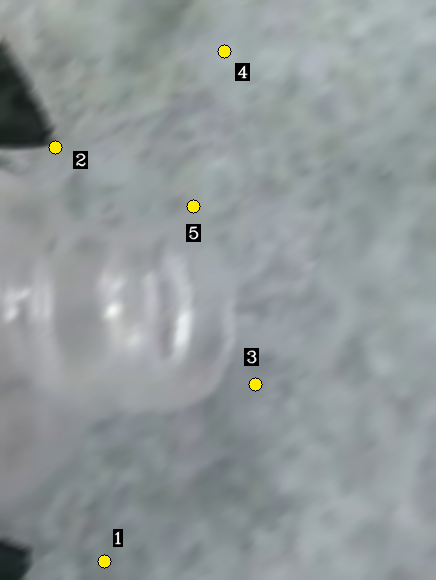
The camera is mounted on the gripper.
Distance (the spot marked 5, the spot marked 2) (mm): 23
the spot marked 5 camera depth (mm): 128
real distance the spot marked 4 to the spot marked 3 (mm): 43
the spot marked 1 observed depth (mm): 130
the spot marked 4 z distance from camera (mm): 128
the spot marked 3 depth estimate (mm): 124
